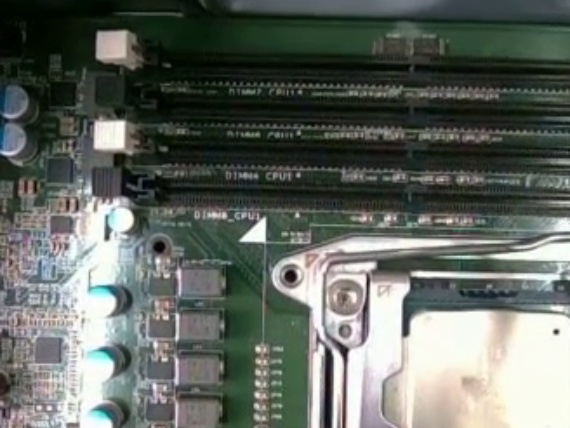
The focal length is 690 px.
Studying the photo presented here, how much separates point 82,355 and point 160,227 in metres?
0.037

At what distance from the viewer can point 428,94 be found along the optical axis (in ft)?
0.556

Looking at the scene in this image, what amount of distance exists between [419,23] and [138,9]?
0.069m

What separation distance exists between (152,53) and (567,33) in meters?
0.100

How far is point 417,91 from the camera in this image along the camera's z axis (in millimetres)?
170

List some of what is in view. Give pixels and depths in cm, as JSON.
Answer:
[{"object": "cpu cover", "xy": [489, 402], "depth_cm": 15.7}]

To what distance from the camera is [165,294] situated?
16.5 cm

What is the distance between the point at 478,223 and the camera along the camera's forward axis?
0.549ft

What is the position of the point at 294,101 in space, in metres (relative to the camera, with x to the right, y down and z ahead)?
(0.002, -0.027, 0.169)

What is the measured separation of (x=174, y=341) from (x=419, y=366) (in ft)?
0.190

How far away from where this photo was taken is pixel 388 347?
0.159 m

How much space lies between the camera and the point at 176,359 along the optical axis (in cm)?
16.0

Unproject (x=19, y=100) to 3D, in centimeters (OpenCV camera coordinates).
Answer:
(-6.3, -2.7, 16.2)

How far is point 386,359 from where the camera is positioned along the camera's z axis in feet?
0.522

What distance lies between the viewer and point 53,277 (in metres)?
0.165
